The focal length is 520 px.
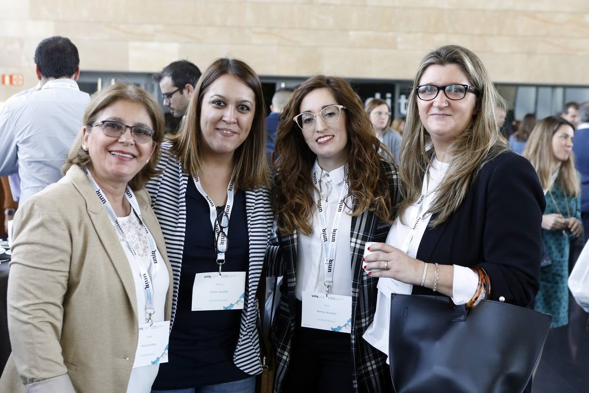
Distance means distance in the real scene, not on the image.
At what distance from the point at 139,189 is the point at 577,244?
7131 millimetres

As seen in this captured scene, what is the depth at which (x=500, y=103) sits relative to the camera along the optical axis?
2.08m

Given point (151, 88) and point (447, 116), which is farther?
point (151, 88)

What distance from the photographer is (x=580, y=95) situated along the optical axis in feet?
36.1

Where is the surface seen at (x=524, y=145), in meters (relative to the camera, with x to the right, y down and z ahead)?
(3.22, -0.72, 7.31)

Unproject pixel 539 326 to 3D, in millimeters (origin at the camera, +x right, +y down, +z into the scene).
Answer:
(743, 394, 1574)

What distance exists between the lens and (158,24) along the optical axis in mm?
10473

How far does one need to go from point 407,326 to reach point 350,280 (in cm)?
46

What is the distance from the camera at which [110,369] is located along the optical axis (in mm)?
1671

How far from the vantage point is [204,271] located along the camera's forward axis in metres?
2.06

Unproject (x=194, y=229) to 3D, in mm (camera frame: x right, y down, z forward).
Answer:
(-395, 132, 2078)

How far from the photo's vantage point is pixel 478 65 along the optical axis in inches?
76.8

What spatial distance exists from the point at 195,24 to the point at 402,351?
984 centimetres

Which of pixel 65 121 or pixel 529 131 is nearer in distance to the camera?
pixel 65 121

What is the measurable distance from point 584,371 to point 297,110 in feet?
11.1

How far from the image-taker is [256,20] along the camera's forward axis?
10.6m

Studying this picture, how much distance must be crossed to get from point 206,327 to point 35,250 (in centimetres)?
77

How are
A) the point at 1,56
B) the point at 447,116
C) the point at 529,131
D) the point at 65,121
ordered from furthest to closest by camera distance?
1. the point at 1,56
2. the point at 529,131
3. the point at 65,121
4. the point at 447,116

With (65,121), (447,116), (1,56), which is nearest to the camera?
(447,116)

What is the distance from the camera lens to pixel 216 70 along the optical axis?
219 cm

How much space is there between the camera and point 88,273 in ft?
5.29

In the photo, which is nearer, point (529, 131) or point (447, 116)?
point (447, 116)

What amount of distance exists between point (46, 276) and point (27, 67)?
10.4 m
